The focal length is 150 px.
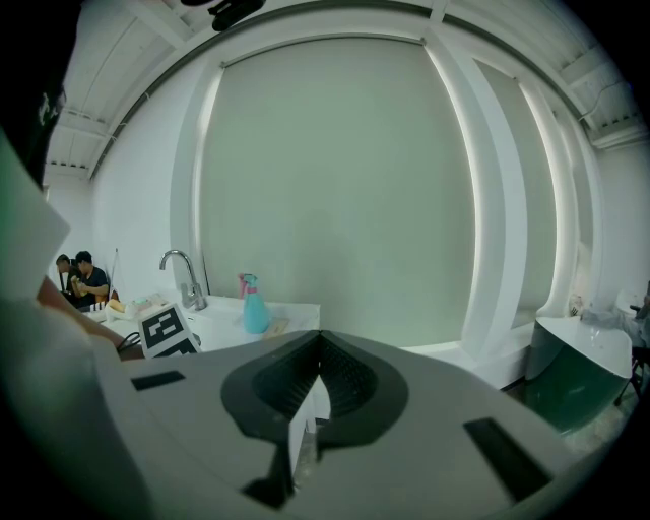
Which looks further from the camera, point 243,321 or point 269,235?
point 269,235

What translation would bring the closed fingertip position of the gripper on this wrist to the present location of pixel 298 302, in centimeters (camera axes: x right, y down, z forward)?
(-13.0, 16.9, 63.3)

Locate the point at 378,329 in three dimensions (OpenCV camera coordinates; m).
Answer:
(0.264, 0.362, 0.709)

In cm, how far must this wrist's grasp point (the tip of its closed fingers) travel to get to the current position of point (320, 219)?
60.6

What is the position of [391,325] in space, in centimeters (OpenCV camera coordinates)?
(32.9, 34.0, 69.8)

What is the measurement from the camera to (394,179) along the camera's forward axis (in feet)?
1.983

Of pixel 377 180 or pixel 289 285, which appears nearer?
pixel 377 180

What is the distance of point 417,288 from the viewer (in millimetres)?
656

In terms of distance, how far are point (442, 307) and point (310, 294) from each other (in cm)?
67.4

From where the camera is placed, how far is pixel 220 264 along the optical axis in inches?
30.50

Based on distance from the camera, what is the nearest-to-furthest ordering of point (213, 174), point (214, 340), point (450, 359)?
point (214, 340) → point (450, 359) → point (213, 174)

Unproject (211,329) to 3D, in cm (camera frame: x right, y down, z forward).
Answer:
(-39.0, 24.7, 42.8)

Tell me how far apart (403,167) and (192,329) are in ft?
3.647

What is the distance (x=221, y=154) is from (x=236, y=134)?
142 mm

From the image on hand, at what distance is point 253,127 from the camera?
641mm

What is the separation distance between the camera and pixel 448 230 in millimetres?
601

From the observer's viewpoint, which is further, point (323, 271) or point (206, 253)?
point (206, 253)

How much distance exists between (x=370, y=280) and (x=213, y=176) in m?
1.024

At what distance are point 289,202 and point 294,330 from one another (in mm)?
537

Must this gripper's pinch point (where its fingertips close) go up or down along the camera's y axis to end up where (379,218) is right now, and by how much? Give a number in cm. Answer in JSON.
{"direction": "up", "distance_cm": 22.2}

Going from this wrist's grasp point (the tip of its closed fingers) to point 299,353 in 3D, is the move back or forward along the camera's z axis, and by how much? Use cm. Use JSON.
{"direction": "back", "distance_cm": 2.9}

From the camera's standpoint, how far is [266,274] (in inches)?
29.20

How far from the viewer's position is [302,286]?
0.726m

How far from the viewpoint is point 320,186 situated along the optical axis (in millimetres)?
649

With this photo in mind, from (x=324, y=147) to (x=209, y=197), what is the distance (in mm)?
690

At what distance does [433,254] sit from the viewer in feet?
2.054

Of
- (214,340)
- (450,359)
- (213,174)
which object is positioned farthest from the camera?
(213,174)
